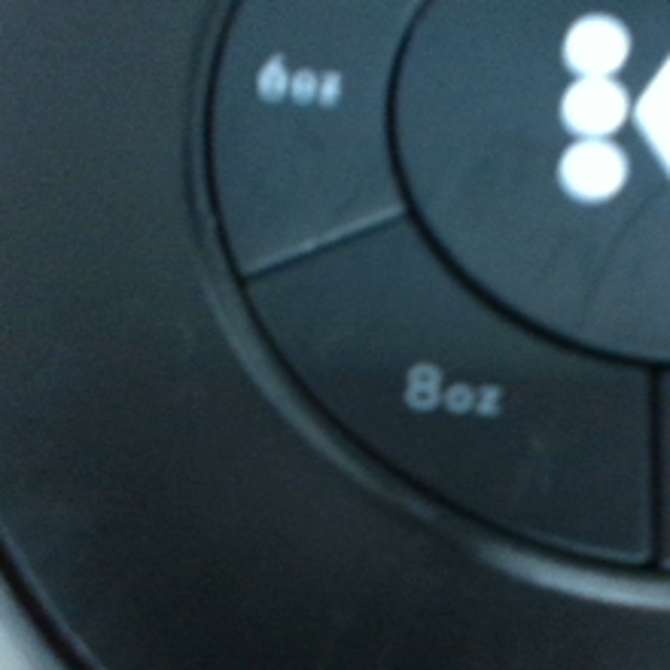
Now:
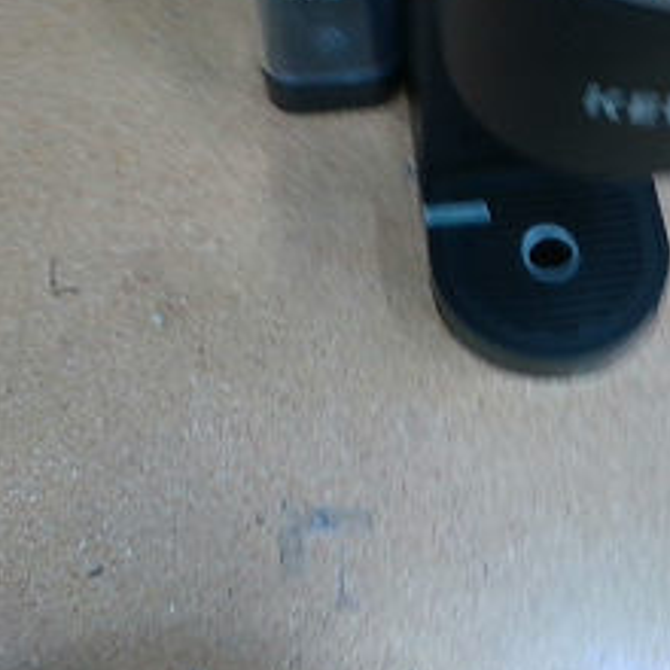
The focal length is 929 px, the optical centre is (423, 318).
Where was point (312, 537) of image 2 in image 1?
out of view
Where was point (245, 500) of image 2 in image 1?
out of view
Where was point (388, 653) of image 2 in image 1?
out of view
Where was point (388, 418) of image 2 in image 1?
out of view
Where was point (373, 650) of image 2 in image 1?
out of view
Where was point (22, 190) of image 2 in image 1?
out of view
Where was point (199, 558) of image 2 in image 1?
out of view
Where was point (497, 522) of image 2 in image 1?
out of view
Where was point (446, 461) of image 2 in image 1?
out of view
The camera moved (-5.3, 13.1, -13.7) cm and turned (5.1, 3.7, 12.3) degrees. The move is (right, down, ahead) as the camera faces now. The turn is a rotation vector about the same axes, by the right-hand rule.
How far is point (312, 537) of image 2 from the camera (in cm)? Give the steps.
In image 1: out of view, so can't triangulate
Depth ≈ 43.6 cm
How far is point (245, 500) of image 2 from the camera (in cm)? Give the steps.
In image 1: out of view, so can't triangulate
Depth ≈ 44.2 cm
